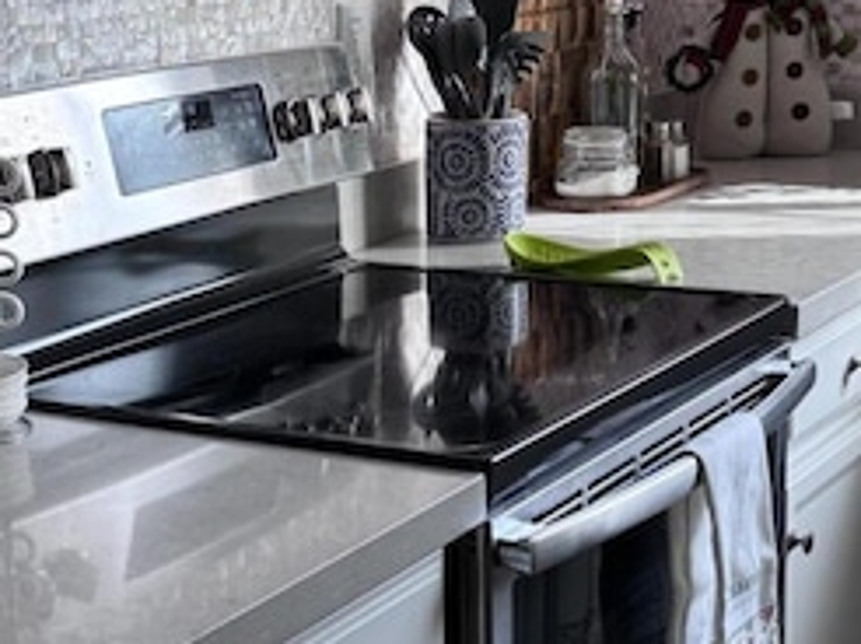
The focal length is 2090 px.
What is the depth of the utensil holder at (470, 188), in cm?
266.0
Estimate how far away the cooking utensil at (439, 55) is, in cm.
264.6
